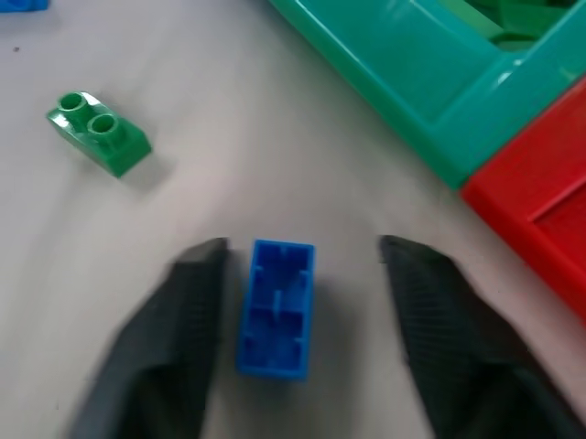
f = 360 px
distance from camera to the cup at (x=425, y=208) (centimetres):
can't see any cup
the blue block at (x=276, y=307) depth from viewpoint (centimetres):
8.8
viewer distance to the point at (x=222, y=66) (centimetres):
13.9
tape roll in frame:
false
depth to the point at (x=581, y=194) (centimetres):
7.4
